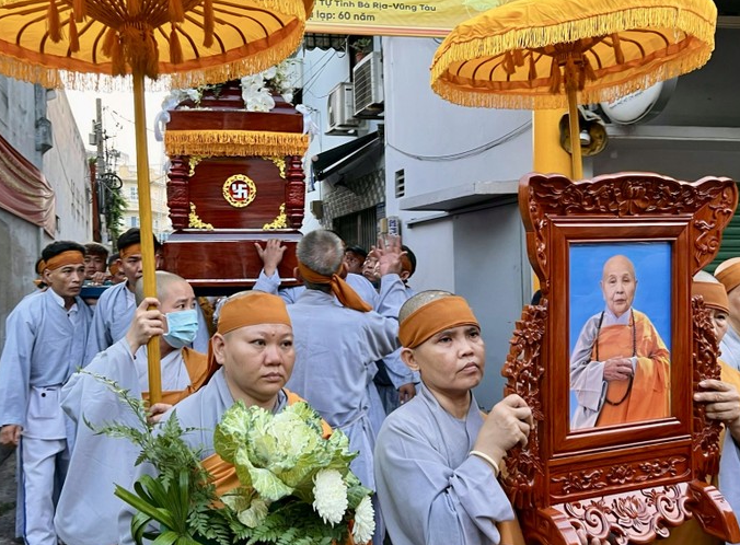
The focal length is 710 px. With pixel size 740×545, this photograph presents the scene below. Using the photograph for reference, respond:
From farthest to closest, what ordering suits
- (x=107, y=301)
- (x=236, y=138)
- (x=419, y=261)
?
(x=419, y=261)
(x=107, y=301)
(x=236, y=138)

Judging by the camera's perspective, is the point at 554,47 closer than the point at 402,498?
No

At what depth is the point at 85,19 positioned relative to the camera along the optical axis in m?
2.64

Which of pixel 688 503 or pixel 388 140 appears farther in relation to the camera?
pixel 388 140

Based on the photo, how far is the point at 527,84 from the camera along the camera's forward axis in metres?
3.36

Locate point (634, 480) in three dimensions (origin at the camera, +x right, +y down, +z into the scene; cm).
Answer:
(77, 61, 209)

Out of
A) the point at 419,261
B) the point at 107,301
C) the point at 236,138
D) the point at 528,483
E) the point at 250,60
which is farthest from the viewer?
the point at 419,261

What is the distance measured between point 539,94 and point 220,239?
6.07 feet

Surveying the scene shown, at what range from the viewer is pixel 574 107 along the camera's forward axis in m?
3.09

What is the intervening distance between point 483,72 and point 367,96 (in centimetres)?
774

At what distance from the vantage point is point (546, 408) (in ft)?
6.40

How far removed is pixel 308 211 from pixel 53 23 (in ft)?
50.0

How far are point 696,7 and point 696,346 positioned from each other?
1156 mm

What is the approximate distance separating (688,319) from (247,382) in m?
1.35

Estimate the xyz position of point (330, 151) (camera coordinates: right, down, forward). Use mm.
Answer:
(-693, -2096, 12293)

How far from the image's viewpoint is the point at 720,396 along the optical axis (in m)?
2.19

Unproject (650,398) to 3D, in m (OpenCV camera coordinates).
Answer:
(0.83, 0.37, 2.11)

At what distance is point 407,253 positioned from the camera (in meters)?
5.78

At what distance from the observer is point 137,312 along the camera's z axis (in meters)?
2.42

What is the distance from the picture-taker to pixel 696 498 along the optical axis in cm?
216

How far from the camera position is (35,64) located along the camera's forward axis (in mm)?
2710

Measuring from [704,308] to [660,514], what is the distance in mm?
639

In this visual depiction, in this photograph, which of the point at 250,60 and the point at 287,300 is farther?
the point at 287,300
